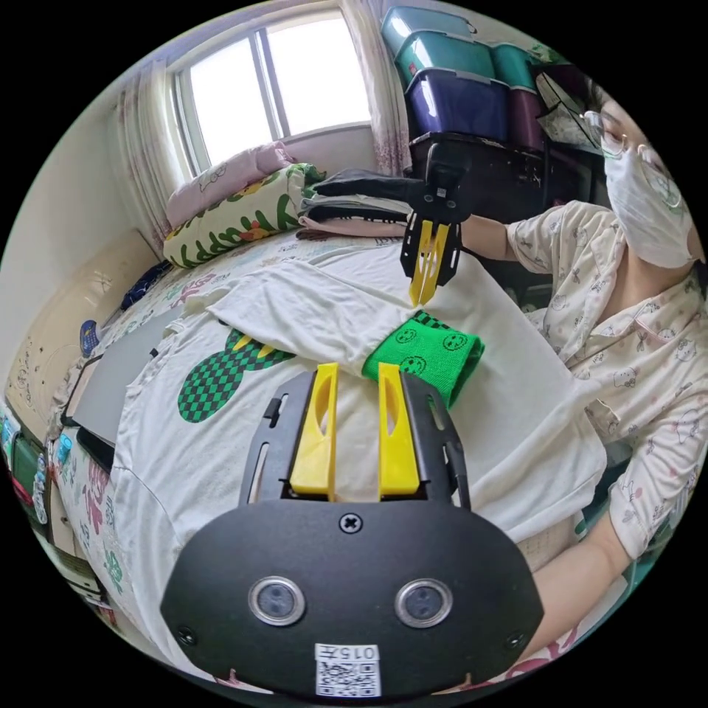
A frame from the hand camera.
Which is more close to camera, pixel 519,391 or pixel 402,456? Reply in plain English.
That would be pixel 402,456.
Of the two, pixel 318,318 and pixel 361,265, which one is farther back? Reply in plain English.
Pixel 361,265 is deeper.
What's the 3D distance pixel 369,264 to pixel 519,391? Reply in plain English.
Somewhere around 0.400 meters.
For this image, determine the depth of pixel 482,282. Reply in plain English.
0.342 meters from the camera.
